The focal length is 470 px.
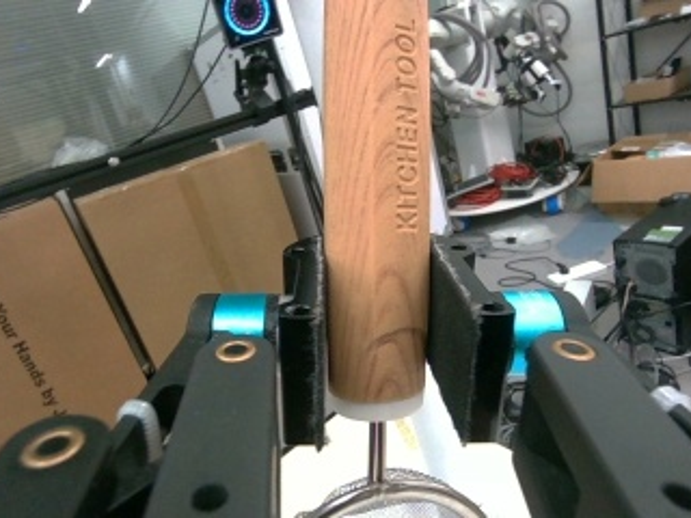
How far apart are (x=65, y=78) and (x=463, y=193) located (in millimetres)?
2224

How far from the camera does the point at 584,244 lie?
87.88 inches

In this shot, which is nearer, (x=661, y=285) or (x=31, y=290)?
(x=661, y=285)

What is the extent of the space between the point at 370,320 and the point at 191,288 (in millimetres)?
1814

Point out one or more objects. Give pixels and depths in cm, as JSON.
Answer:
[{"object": "wooden handle", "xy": [372, 195], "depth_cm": 10.1}]

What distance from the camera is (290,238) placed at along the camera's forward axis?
2.029m

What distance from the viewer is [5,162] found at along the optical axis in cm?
214.9

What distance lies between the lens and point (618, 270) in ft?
4.755

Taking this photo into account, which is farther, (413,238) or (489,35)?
(489,35)

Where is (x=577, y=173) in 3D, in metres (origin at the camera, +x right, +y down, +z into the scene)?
(1.353, -0.498, 2.789)

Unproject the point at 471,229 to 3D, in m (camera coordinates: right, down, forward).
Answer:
(0.746, -0.173, 2.818)

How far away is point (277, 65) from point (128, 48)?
5.817 feet

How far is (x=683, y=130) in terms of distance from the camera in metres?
2.635

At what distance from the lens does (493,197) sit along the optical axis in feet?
9.086

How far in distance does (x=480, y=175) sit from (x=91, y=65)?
2.237 m

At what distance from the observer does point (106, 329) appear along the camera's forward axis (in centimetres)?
164.9

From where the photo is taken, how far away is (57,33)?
7.267 feet

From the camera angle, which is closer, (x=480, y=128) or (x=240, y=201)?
(x=240, y=201)
